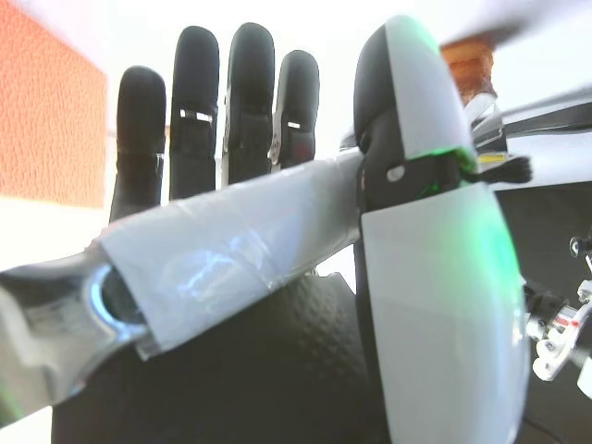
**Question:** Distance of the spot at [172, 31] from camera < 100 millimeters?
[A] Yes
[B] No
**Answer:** B

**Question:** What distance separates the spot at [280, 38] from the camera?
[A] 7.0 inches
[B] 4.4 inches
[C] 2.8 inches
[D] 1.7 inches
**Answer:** A

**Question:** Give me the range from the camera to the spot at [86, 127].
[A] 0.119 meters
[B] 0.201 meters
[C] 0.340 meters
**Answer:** B

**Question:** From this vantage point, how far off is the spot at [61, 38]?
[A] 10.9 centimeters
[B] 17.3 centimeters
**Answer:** B

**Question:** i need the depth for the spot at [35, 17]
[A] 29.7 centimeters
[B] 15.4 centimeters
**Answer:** B

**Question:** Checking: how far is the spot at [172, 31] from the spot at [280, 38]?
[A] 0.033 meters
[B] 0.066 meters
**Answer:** B

